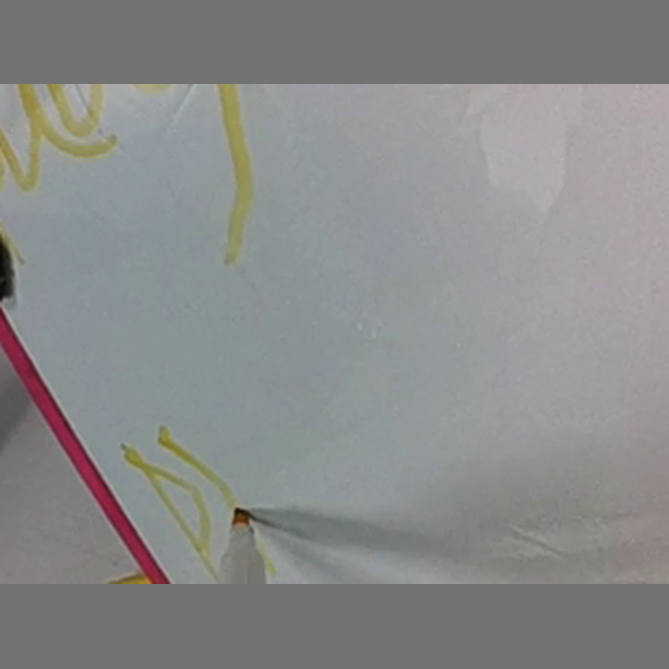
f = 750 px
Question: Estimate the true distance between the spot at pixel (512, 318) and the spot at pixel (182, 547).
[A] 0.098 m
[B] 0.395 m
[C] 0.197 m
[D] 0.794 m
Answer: [A]

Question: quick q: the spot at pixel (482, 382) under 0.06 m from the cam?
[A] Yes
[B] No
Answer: [B]

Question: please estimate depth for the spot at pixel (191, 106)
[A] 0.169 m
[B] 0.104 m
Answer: [B]

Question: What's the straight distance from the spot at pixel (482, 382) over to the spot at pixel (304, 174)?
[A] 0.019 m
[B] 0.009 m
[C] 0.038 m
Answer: [C]

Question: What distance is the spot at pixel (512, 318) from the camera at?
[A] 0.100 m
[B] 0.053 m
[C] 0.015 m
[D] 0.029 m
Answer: [A]

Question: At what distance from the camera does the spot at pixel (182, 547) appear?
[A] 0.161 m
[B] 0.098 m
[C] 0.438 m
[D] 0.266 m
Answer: [A]

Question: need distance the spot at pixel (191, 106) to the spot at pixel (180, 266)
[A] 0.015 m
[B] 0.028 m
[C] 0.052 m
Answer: [B]

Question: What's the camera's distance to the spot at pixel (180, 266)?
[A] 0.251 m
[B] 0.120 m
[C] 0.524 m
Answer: [B]

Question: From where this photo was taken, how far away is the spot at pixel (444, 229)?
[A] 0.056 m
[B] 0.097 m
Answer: [B]

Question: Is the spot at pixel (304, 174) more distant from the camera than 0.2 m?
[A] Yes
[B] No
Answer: [B]

